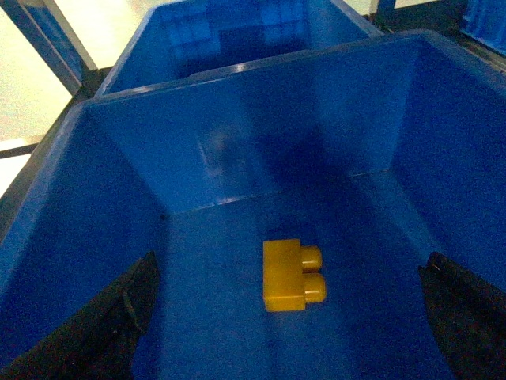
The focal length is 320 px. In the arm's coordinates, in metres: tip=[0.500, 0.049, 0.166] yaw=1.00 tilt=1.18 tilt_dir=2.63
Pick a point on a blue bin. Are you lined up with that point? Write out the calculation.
Blue bin: at (360, 150)
Going straight down, the gripper lands at: (313, 372)
Error right in the picture ≈ 0.086 m
Error up in the picture ≈ 0.232 m
Picture right, in the arm's axes = (cos(yaw), sin(yaw)) = (cos(1.00), sin(1.00)) = (0.540, 0.841)
Picture up, in the arm's axes = (-sin(yaw), cos(yaw)) = (-0.841, 0.540)
Move = error right × picture right + error up × picture up = 0.086 × (0.540, 0.841) + 0.232 × (-0.841, 0.540) = (-0.149, 0.198) m
Target = tip + move = (0.500, 0.049) + (-0.149, 0.198) = (0.351, 0.247) m
Length of the move = √((-0.149)² + 0.198²) = 0.248 m
Lined up (within 0.02 m)? 0.248 ≥ 0.02, so no
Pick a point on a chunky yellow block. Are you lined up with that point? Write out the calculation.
Chunky yellow block: at (292, 281)
Going straight down, the gripper lands at: (313, 372)
Error right in the picture ≈ -0.010 m
Error up in the picture ≈ 0.073 m
Picture right, in the arm's axes = (cos(yaw), sin(yaw)) = (cos(1.00), sin(1.00)) = (0.540, 0.841)
Picture up, in the arm's axes = (-sin(yaw), cos(yaw)) = (-0.841, 0.540)
Move = error right × picture right + error up × picture up = -0.010 × (0.540, 0.841) + 0.073 × (-0.841, 0.540) = (-0.067, 0.031) m
Target = tip + move = (0.500, 0.049) + (-0.067, 0.031) = (0.433, 0.080) m
Length of the move = √((-0.067)² + 0.031²) = 0.074 m
Lined up (within 0.02 m)? 0.074 ≥ 0.02, so no
